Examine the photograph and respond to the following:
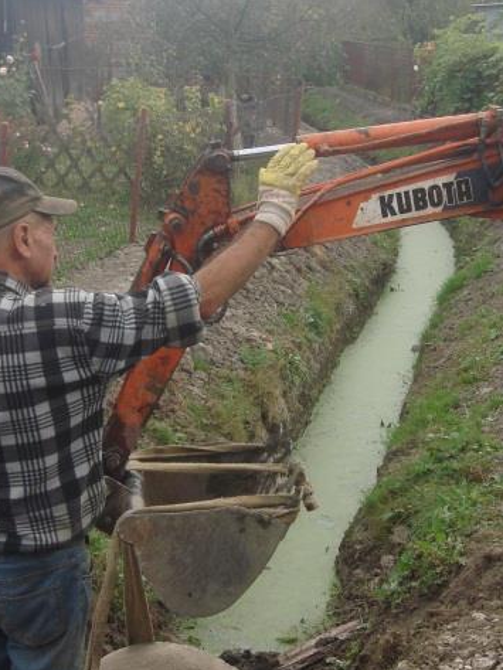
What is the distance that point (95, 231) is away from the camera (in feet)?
45.4

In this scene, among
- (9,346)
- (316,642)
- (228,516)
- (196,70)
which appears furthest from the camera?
(196,70)

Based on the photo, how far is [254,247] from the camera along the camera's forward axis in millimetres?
3502

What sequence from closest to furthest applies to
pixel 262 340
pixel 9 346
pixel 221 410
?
pixel 9 346 < pixel 221 410 < pixel 262 340

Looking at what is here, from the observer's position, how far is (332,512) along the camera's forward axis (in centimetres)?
911

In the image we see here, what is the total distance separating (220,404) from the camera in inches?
361

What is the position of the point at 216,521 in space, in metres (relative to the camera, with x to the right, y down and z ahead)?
(-0.12, 0.62, 4.26)

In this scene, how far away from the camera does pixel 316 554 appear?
8.41 meters

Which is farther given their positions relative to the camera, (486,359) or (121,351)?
(486,359)

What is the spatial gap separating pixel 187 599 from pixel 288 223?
1.44 m

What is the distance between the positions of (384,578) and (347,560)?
0.76 metres

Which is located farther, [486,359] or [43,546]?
[486,359]

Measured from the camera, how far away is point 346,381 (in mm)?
12657

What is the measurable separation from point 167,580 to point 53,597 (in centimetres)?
115

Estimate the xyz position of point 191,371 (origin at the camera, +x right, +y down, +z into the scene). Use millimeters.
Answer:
(-449, 278, 9619)

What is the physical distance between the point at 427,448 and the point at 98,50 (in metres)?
16.2

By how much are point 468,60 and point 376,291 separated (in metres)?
7.48

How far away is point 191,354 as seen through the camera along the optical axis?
980cm

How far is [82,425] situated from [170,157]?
521 inches

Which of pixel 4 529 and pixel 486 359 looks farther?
pixel 486 359

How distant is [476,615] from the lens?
5.71m

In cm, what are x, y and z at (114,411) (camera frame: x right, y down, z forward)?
(-54, 30, 500)

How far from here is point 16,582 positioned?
3128 mm
